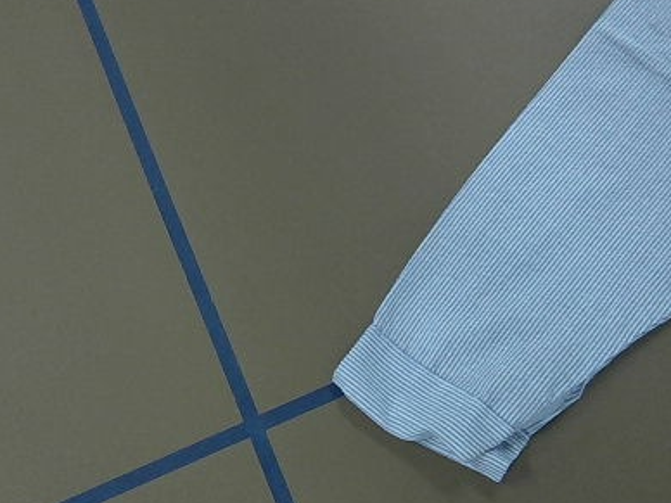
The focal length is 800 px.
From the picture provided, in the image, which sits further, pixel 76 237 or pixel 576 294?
pixel 76 237

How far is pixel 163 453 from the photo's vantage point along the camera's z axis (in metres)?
0.48

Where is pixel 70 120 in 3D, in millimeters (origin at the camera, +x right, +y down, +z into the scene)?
(-176, -87, 543)

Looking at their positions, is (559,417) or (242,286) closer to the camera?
(559,417)

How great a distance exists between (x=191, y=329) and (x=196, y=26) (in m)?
0.21

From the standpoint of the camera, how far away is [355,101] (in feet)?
1.74

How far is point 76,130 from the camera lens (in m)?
0.54

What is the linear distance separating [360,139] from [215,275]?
128 millimetres

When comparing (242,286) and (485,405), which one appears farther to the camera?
(242,286)

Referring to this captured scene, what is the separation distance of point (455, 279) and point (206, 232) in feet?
0.52

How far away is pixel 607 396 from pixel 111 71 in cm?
38.2

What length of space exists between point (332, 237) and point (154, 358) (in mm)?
133

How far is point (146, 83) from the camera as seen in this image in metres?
0.55

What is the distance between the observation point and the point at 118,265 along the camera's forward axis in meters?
0.51

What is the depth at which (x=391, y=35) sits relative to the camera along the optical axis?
0.54 meters

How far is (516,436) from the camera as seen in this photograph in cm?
46.3

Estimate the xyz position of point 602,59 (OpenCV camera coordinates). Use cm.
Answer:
(17.1, -12.3, 52.2)

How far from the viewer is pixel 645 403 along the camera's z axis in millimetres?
465

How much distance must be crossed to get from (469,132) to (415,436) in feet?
0.64

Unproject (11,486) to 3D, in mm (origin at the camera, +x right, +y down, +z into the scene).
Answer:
(-196, 142, 481)

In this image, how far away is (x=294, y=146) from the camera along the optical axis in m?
0.53
